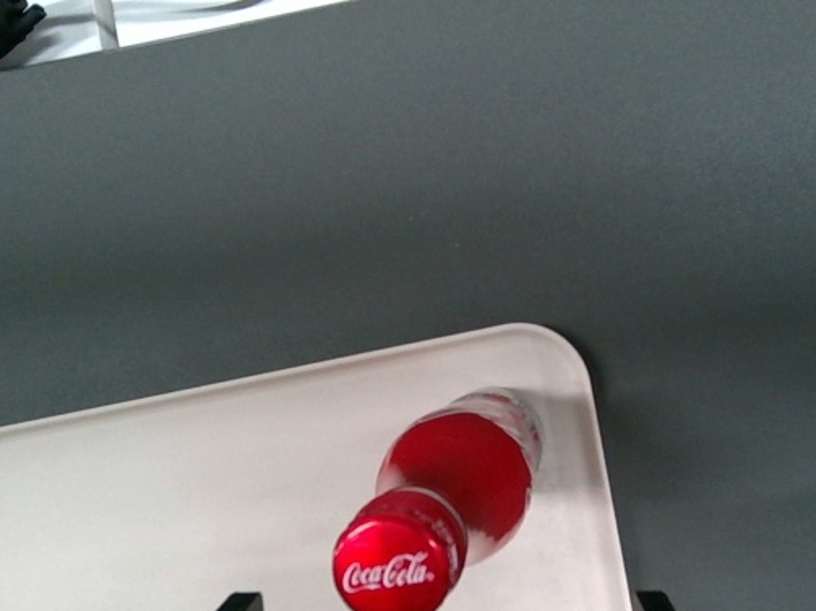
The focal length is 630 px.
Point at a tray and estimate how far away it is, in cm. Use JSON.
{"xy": [111, 522], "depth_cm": 34.3}
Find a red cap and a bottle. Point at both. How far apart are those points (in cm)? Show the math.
Red cap: pixel (399, 558), depth ~ 13.4 cm
Bottle: pixel (458, 474), depth ~ 17.7 cm
Offset in the image plane ~ 1.6 cm
Depth offset = 17.7 - 13.4 = 4.3 cm
Straight-line distance = sqrt(offset in the image plane**2 + depth offset**2) = sqrt(1.6**2 + 4.3**2) = 4.6 cm
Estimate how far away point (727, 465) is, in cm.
30.4
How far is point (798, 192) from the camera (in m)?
0.289
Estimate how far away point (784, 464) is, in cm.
30.0
